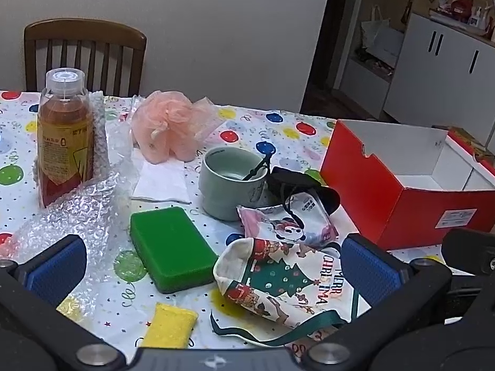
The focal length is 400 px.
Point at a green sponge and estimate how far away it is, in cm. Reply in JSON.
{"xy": [175, 252], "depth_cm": 40.3}
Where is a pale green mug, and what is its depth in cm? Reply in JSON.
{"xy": [216, 183], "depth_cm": 47.6}
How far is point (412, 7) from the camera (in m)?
2.368
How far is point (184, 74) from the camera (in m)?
1.471
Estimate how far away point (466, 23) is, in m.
2.182
